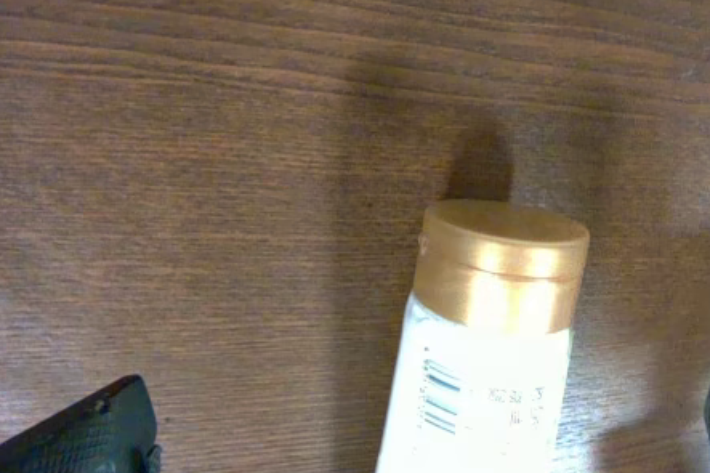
Before grasping the jar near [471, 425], what lateral and vertical alignment move is needed?
a: right by 1.6 cm; down by 4.3 cm b: right by 1.6 cm; up by 4.3 cm
a: right by 1.6 cm; down by 4.3 cm

Along the direction of approach, how far does the jar lie ahead of the tips?
a: 3.4 cm b: 6.2 cm
a: 3.4 cm

